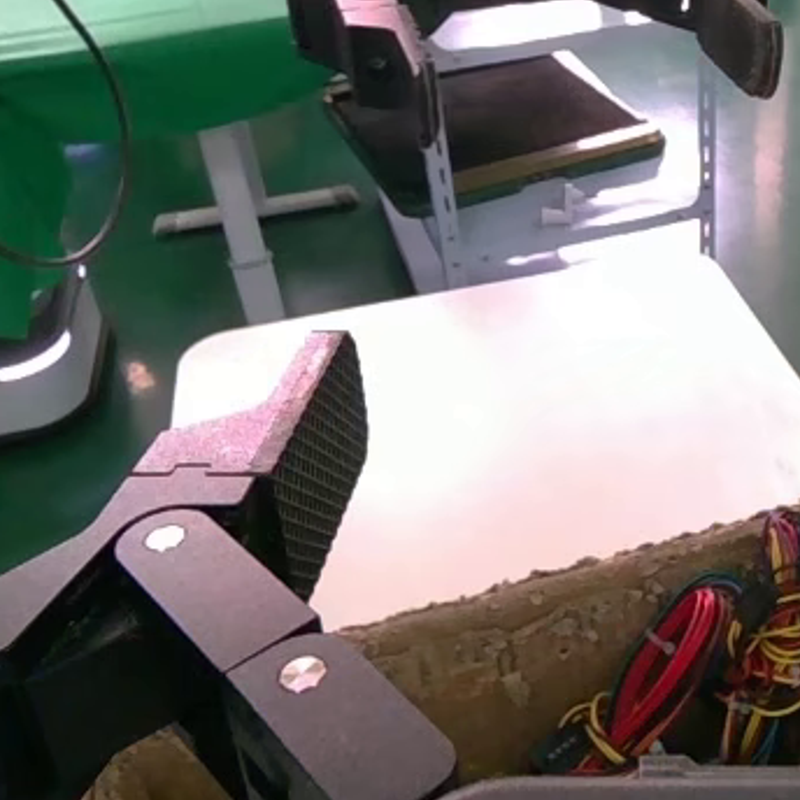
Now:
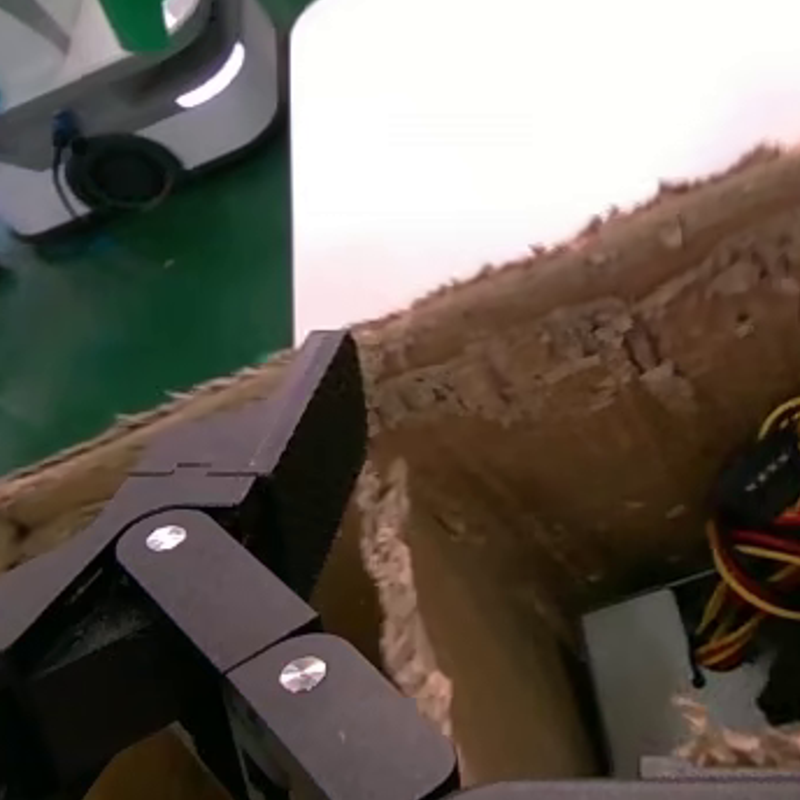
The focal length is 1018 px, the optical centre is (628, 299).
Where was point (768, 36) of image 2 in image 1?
[573, 441]
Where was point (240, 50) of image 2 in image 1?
[68, 336]
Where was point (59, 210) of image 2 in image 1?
out of view
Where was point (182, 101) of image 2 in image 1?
out of view
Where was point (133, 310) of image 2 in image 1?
out of view
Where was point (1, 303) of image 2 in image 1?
out of view
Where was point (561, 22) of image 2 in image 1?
[414, 399]
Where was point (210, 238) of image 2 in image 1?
out of view
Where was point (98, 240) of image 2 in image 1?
out of view
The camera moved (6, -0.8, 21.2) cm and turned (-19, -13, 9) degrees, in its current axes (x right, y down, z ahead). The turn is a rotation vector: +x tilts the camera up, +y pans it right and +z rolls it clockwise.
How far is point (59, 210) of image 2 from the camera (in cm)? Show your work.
Same point in image 1: out of view, so can't triangulate
Depth by eye ≈ 185.3 cm
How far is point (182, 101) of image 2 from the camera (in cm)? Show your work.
Same point in image 1: out of view, so can't triangulate
Depth by eye ≈ 174.4 cm
